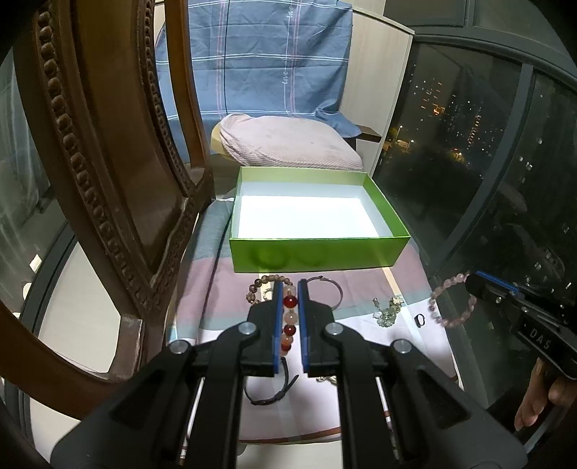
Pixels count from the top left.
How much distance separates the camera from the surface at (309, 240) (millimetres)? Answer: about 288 mm
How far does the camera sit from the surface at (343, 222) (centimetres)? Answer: about 43.6 cm
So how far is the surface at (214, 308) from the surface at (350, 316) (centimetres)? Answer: about 18.7 cm
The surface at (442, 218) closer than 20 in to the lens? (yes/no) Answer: no
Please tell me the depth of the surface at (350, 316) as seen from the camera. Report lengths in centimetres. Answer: about 28.5 cm
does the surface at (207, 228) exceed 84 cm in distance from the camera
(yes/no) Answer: no
